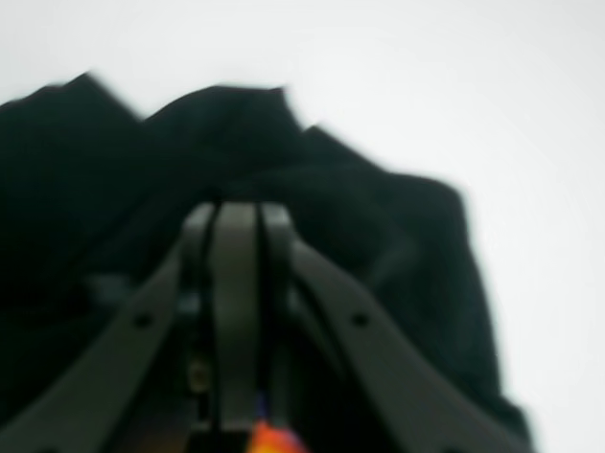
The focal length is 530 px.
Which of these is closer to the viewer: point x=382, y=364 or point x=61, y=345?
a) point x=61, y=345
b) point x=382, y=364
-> b
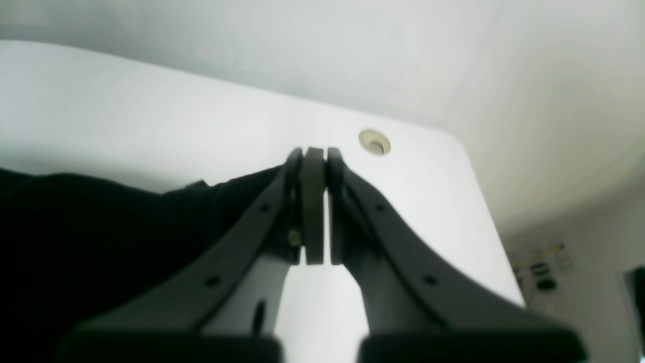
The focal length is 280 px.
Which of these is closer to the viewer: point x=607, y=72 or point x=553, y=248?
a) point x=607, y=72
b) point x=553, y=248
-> a
